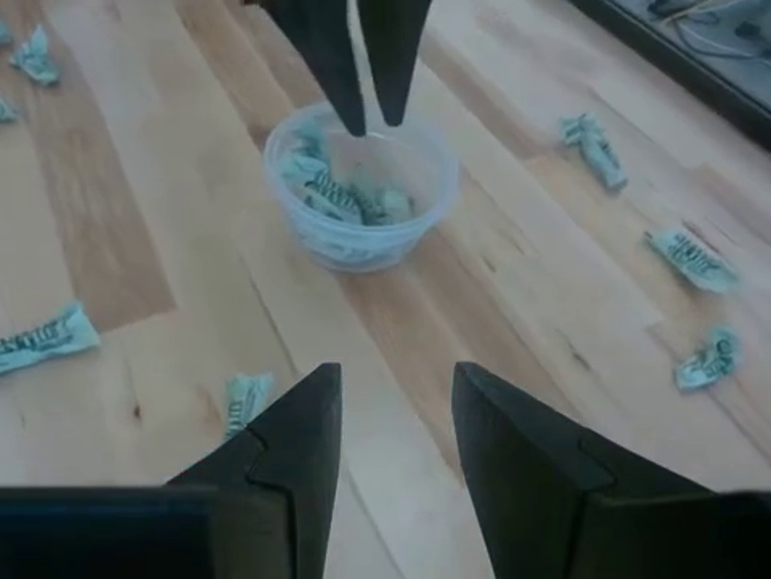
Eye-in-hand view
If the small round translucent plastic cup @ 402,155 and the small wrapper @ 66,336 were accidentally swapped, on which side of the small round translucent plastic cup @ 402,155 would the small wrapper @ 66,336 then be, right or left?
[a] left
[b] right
b

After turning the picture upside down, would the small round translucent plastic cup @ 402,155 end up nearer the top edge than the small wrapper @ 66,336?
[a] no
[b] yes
a

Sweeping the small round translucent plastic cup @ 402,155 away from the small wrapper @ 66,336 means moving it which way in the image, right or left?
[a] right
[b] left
a

